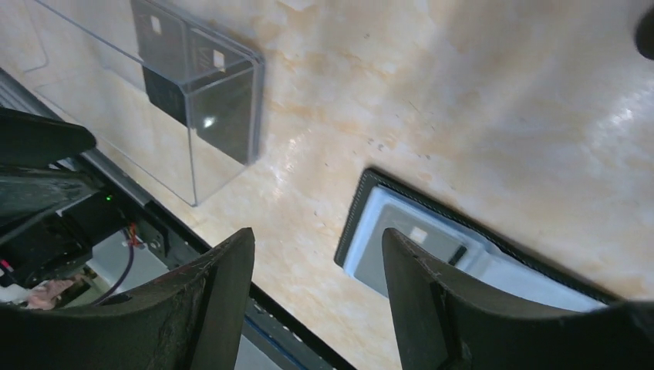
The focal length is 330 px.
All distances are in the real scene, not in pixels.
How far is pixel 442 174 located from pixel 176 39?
0.21 metres

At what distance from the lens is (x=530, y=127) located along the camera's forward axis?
0.15m

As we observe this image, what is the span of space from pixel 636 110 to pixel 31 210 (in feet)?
0.87

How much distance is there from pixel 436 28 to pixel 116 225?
49.2 cm

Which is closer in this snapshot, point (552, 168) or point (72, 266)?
point (552, 168)

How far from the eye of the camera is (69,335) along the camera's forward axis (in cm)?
4.4

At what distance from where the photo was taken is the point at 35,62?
15.83 inches

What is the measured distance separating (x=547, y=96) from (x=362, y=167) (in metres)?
0.10

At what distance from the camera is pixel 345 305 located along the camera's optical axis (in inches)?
12.24

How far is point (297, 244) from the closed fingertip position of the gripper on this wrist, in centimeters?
15.6

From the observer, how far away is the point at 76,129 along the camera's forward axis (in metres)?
0.18

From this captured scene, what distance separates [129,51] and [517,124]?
300 millimetres

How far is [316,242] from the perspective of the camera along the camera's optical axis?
0.28 metres

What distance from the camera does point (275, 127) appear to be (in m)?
0.23

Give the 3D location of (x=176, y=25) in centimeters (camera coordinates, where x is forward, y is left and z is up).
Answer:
(23.4, 10.7, 11.5)

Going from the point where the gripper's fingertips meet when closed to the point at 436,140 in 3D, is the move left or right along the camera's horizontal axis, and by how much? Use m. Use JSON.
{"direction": "right", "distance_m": 0.061}

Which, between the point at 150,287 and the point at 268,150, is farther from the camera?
the point at 268,150

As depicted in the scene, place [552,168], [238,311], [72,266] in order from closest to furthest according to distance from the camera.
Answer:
[238,311]
[552,168]
[72,266]

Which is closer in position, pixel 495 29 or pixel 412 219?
pixel 495 29

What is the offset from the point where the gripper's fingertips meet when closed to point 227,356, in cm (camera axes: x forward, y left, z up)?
(-4.4, 2.7, -3.3)

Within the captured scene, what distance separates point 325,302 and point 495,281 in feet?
0.59

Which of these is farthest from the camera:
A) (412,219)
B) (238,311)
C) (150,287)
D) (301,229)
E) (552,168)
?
(301,229)

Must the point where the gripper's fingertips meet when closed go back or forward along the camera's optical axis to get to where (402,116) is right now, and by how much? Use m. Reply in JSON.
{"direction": "forward", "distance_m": 0.028}

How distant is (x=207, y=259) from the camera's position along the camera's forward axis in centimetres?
10.2

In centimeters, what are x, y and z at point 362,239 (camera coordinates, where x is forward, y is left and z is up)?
(23.1, -2.5, -3.6)

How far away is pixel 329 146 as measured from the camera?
0.709 feet

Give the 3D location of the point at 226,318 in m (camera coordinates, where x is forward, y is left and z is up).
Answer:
(0.102, 0.031, -0.040)
